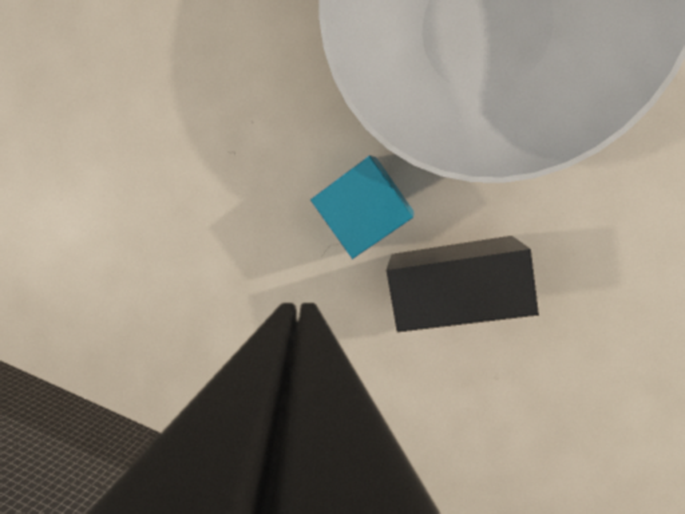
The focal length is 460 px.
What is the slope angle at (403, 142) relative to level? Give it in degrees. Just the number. 66
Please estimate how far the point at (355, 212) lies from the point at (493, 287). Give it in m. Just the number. 0.09
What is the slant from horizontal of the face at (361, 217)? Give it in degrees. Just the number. 0
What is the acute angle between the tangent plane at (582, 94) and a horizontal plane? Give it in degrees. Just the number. 46
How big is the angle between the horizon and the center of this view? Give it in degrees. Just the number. 76
